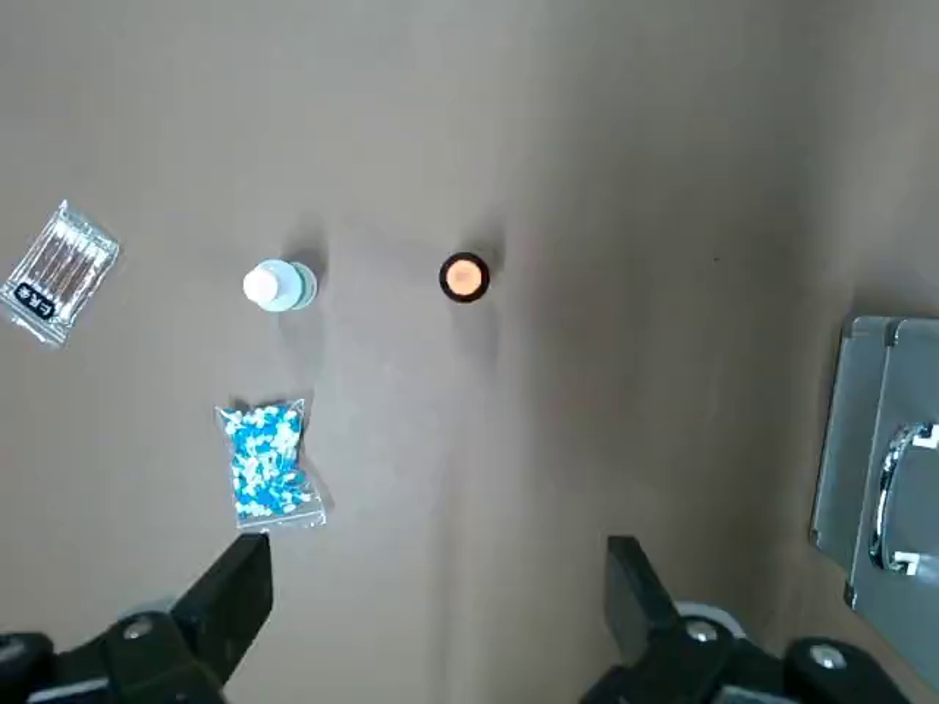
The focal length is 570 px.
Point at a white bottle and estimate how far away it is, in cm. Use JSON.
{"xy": [279, 285], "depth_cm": 47.7}
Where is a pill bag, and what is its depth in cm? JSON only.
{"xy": [275, 492], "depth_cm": 58.3}
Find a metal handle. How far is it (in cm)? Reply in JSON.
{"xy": [898, 448], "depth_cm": 37.9}
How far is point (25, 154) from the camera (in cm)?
54.7
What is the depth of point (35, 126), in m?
0.544
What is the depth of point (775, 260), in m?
0.567
